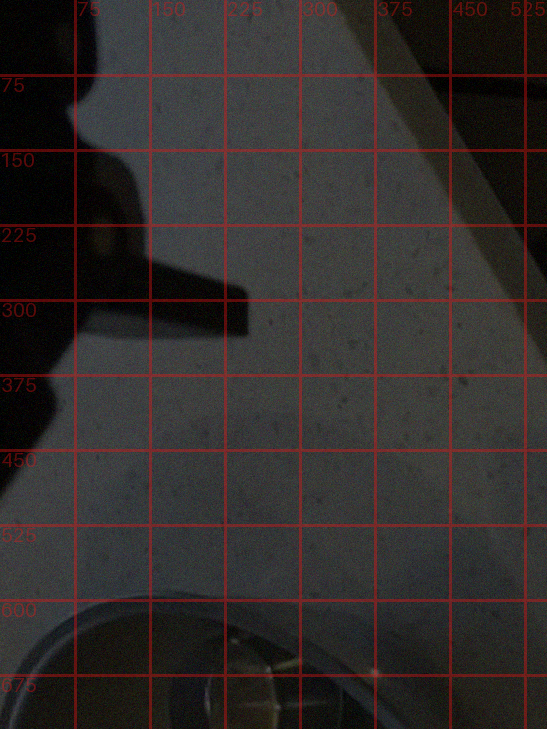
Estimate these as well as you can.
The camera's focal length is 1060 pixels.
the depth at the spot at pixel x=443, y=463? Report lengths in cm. Roughly 33.1 cm.
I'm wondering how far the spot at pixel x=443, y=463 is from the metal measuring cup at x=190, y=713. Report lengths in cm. roughly 11.9 cm
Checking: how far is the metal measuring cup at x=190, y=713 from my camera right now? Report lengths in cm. The depth is 34.8 cm.
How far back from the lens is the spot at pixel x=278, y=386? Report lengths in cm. That's 36.2 cm.
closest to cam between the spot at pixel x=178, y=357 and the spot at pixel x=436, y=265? the spot at pixel x=436, y=265
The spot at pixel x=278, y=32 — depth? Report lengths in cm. I'd say 33.8 cm.
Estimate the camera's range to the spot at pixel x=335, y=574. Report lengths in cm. About 36.3 cm.
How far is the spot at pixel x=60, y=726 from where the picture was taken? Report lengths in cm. It's roughly 35.8 cm from the lens.
